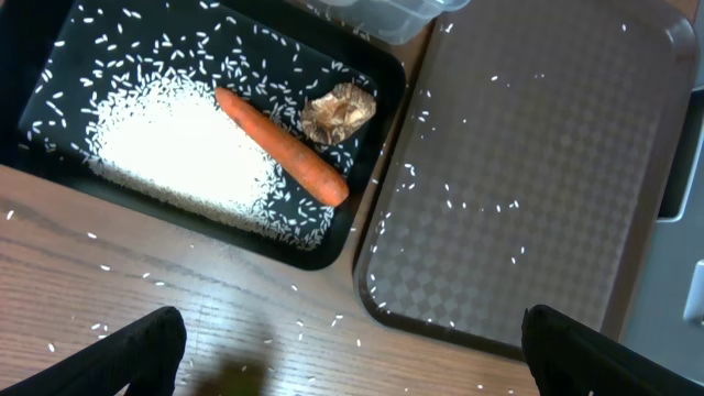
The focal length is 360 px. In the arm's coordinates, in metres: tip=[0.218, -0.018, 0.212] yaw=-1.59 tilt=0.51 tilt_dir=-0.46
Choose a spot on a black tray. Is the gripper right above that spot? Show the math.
Black tray: at (37, 22)
Going straight down, the gripper lands at: (293, 238)
Offset right in the image ≈ -0.185 m
Offset up in the image ≈ 0.158 m
Image right, in the arm's axes = (cos(yaw), sin(yaw)) = (cos(-1.59), sin(-1.59)) = (-0.019, -1.000)
Image up, in the arm's axes = (-sin(yaw), cos(yaw)) = (1.000, -0.019)
Move = offset right · image right + offset up · image up = -0.185 · (-0.019, -1.000) + 0.158 · (1.000, -0.019) = (0.162, 0.182) m
Target = tip + move = (0.218, -0.018) + (0.162, 0.182) = (0.380, 0.164) m
Length of the move = √(0.162² + 0.182²) = 0.244 m
Lined up (within 0.02 m)? 0.244 ≥ 0.02, so no
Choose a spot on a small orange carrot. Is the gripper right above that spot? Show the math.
Small orange carrot: at (311, 171)
Going straight down, the gripper lands at: (293, 238)
Offset right in the image ≈ 0.013 m
Offset up in the image ≈ 0.056 m
Image right, in the arm's axes = (cos(yaw), sin(yaw)) = (cos(-1.59), sin(-1.59)) = (-0.019, -1.000)
Image up, in the arm's axes = (-sin(yaw), cos(yaw)) = (1.000, -0.019)
Move = offset right · image right + offset up · image up = 0.013 · (-0.019, -1.000) + 0.056 · (1.000, -0.019) = (0.056, -0.014) m
Target = tip + move = (0.218, -0.018) + (0.056, -0.014) = (0.274, -0.032) m
Length of the move = √(0.056² + (-0.014)²) = 0.058 m
Lined up (within 0.02 m)? 0.058 ≥ 0.02, so no
